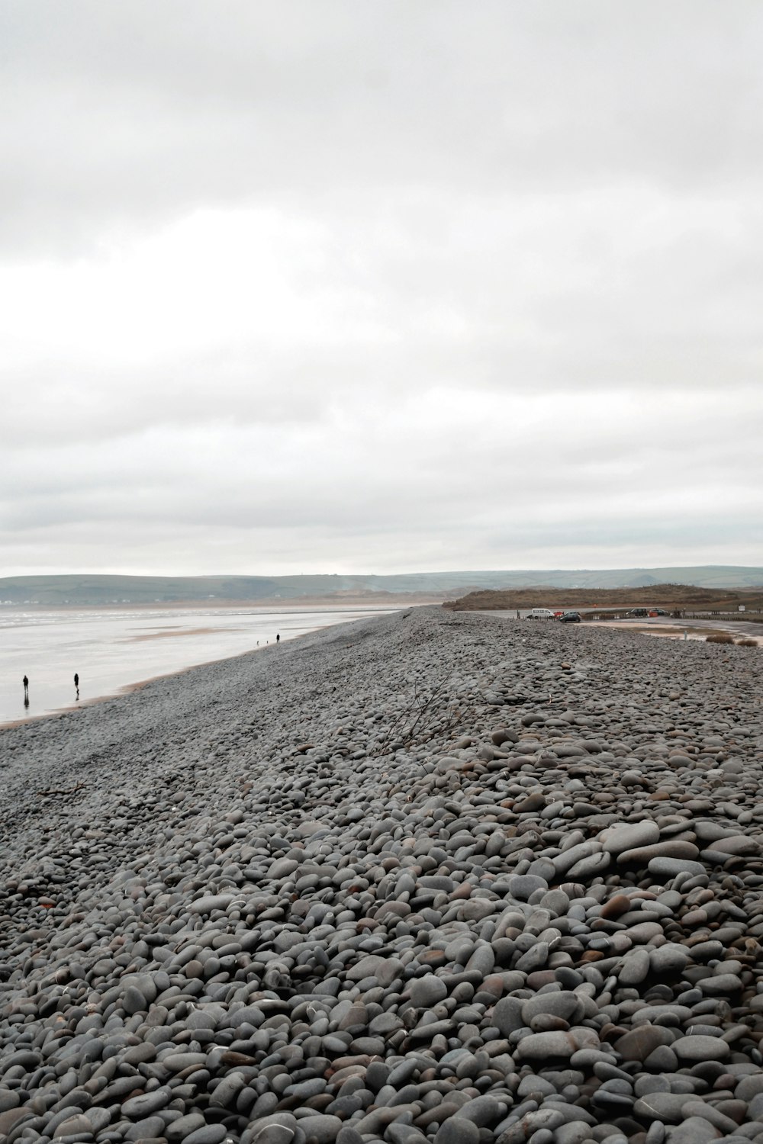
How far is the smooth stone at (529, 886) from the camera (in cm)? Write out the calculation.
Edge pixels: (509, 887), (547, 887)
True size ≈ 25.9 cm
Size in pixels = 547 - 509 = 38 px
Focal length ≈ 690 px
Depth = focal length * true size / size in pixels = 690 * 25.9 / 38 = 470.3 cm
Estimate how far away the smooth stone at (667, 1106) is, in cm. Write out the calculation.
Edge pixels: (633, 1112), (694, 1096)
True size ≈ 26.0 cm
Size in pixels = sqrt((694 - 633)^2 + (1112 - 1096)^2) = 63 px
Depth = focal length * true size / size in pixels = 690 * 26.0 / 63 = 284.8 cm
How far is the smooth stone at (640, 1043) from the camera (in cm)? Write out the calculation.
Edge pixels: (622, 1059), (667, 1028)
True size ≈ 24.8 cm
Size in pixels = sqrt((667 - 622)^2 + (1059 - 1028)^2) = 55 px
Depth = focal length * true size / size in pixels = 690 * 24.8 / 55 = 311.1 cm
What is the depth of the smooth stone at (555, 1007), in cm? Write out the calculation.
Edge pixels: (521, 1011), (582, 1002)
True size ≈ 30.8 cm
Size in pixels = sqrt((582 - 521)^2 + (1011 - 1002)^2) = 62 px
Depth = focal length * true size / size in pixels = 690 * 30.8 / 62 = 342.8 cm
